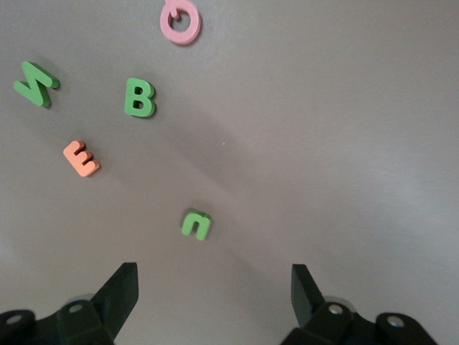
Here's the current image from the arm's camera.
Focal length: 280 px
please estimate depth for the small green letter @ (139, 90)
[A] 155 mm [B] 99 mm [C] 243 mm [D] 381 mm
[C]
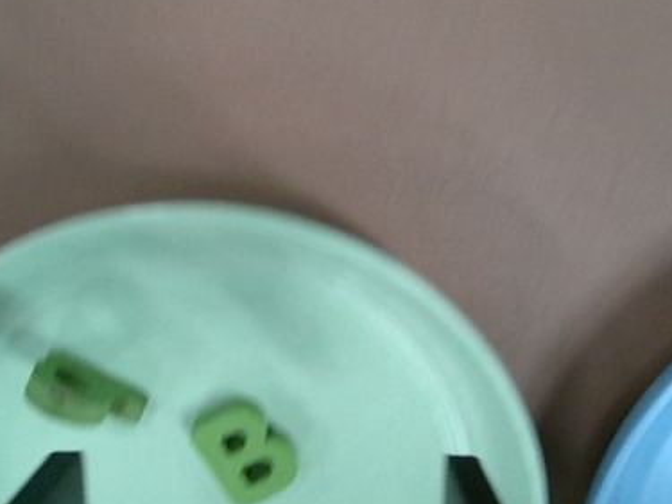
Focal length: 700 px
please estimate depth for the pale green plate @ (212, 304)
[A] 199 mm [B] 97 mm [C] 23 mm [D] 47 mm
[A]
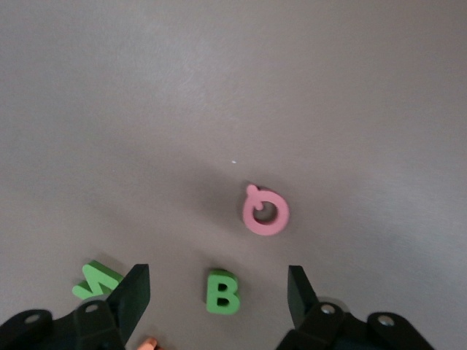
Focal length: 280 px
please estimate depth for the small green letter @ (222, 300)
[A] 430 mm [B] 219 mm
[B]
